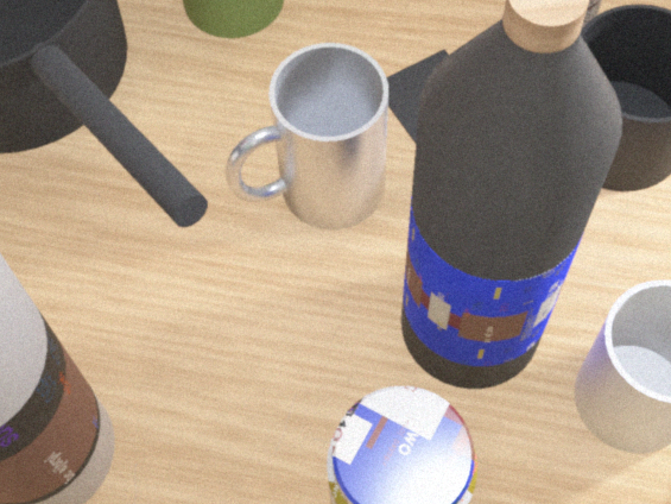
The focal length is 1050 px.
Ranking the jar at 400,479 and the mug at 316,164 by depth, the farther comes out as the mug.
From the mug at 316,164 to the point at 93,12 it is 18.5 cm.
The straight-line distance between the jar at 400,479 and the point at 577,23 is 22.9 cm.
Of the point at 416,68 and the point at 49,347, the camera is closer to the point at 49,347.
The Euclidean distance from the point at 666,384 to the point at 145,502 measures 32.1 cm.
